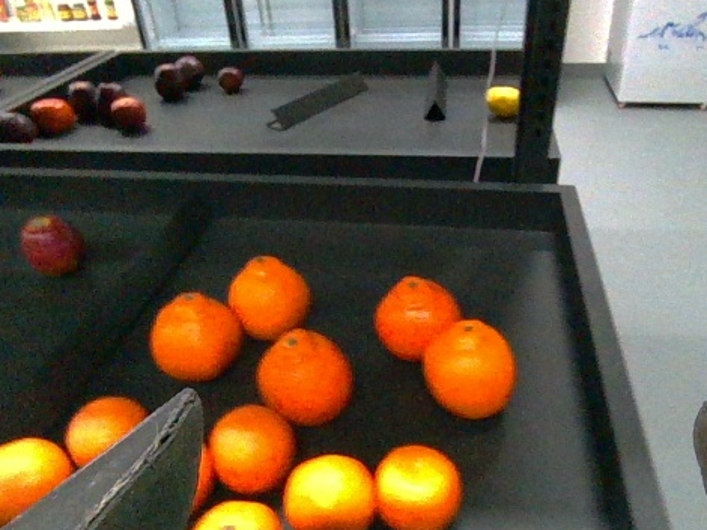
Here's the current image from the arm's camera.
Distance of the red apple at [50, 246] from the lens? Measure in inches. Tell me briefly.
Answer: The distance between the lens and the red apple at [50, 246] is 33 in.
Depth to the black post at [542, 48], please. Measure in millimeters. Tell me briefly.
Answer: The camera sees the black post at [542, 48] at a depth of 843 mm.
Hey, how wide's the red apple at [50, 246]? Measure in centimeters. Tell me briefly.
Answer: Side to side, the width of the red apple at [50, 246] is about 10 cm.
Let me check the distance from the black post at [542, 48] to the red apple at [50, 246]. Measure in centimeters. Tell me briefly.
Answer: The distance from the black post at [542, 48] to the red apple at [50, 246] is 75 cm.
